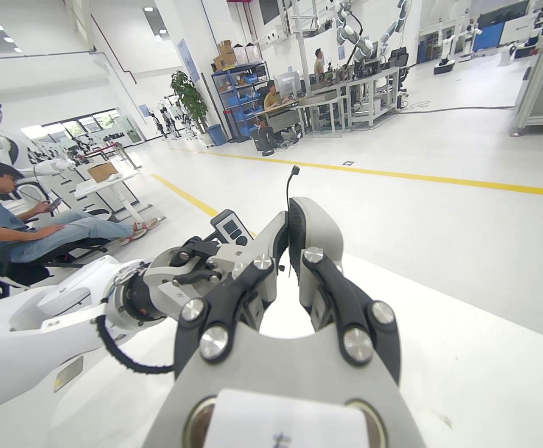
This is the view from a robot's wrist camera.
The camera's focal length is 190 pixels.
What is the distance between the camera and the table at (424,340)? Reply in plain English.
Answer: Roughly 0.31 m.
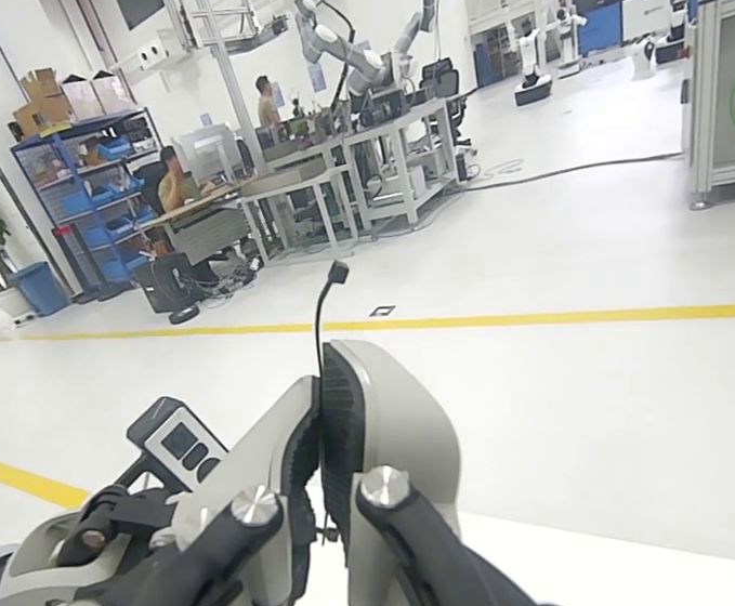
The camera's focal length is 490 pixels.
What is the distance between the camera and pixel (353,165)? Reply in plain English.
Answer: Roughly 3.99 m.
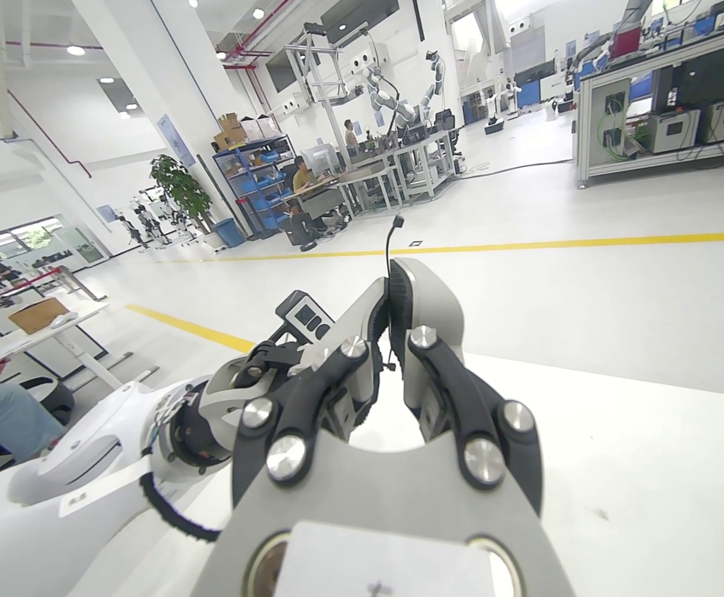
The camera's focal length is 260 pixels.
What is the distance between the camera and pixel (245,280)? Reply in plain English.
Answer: Roughly 3.52 m.
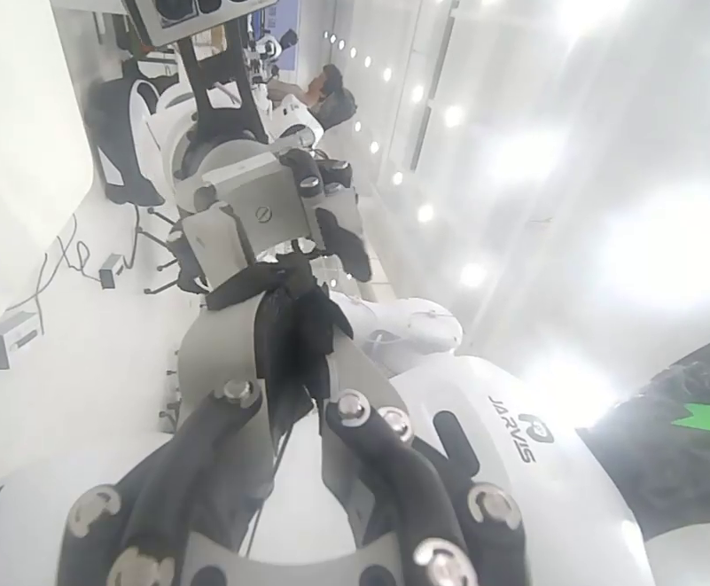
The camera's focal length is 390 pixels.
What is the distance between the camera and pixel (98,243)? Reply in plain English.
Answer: Roughly 2.23 m.
